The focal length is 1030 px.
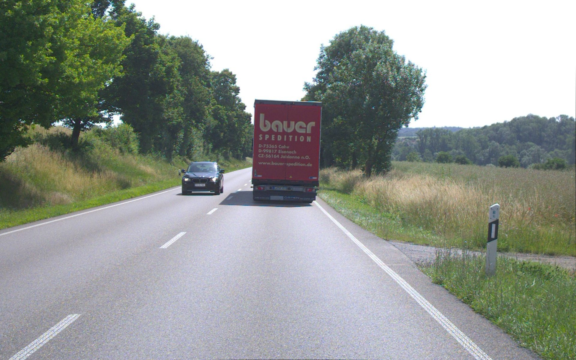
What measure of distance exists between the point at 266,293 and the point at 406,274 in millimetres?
3093

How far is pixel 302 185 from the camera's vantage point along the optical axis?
41.6 m

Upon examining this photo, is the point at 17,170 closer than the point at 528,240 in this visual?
No

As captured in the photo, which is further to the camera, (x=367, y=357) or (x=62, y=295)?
(x=62, y=295)

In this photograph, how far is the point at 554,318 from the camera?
9.49m

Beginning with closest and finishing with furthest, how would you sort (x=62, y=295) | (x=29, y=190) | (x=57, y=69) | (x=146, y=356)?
(x=146, y=356), (x=62, y=295), (x=57, y=69), (x=29, y=190)

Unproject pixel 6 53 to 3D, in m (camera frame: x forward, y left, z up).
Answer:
(27.66, 7.53, 3.28)

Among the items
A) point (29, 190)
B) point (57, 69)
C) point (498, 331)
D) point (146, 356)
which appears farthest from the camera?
point (29, 190)

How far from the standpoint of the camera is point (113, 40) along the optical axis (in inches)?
1352

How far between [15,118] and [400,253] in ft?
63.1

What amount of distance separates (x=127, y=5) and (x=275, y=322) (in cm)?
4813

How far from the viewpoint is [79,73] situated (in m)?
32.6

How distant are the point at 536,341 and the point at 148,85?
47.7 m

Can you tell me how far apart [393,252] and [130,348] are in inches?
403

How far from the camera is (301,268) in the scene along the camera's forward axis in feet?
48.7

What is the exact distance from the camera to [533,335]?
8.89 metres

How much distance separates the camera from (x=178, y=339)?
884 cm

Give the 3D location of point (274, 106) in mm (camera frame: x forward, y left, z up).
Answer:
(38161, 425, 2580)

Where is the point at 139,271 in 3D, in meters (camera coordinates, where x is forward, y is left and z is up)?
(14.10, 2.01, -1.30)

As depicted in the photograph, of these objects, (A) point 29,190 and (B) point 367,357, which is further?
(A) point 29,190

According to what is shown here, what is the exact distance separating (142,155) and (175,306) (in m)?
64.2

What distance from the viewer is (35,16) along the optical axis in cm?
2901

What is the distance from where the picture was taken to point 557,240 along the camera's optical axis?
21945mm
